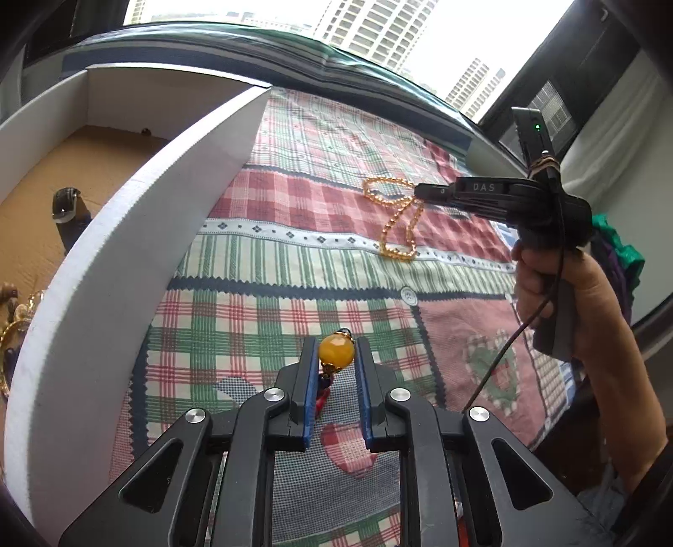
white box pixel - <126, 261>
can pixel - No can visible
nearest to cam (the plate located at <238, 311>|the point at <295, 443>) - No plate in this image
